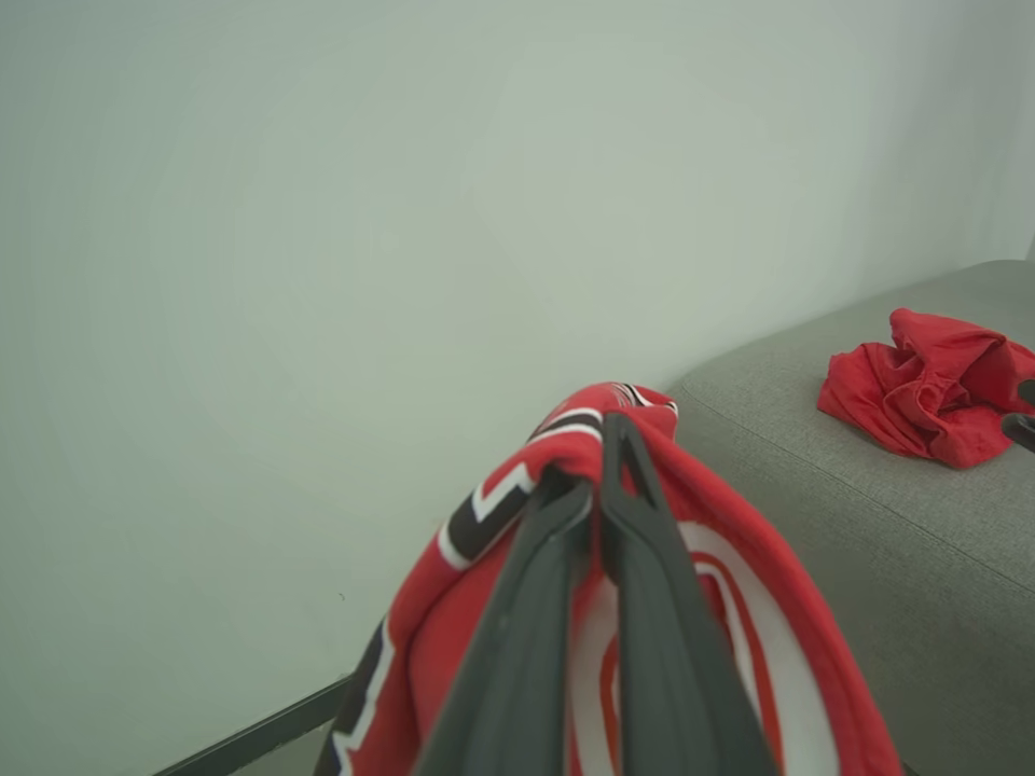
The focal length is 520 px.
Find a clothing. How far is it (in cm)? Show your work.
Pixel: (921, 391)
Opposite edges: (899, 454), (972, 323)
Span in the image = √((972 − 899)² + (454 − 323)²) = 150 px
Real span ≈ 12.8 cm
Depth = focal length × real span / span in the image = 520 × 12.8 / 150 = 44.4 cm
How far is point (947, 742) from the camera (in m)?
0.431
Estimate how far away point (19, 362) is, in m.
0.316
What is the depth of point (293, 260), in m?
0.392
